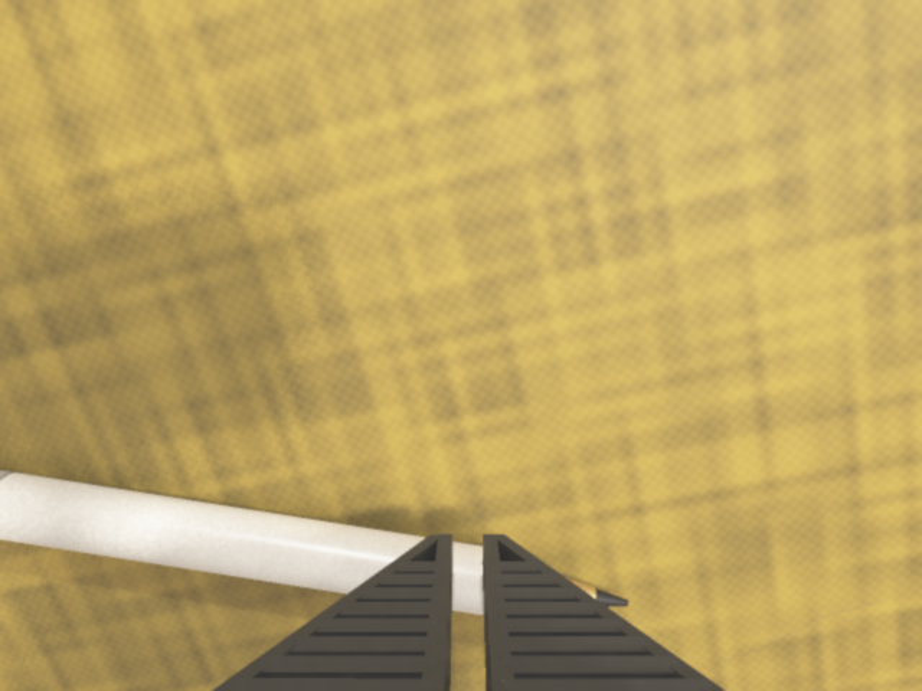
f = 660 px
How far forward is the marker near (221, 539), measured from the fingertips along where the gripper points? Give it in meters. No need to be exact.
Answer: 0.01 m
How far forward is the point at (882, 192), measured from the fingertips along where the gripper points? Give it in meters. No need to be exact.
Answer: 0.02 m
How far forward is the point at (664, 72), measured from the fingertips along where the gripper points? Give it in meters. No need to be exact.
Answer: 0.02 m
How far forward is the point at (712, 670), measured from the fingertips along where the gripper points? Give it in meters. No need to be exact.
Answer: 0.02 m
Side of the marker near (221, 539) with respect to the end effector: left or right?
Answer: left
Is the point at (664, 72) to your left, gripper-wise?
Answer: no
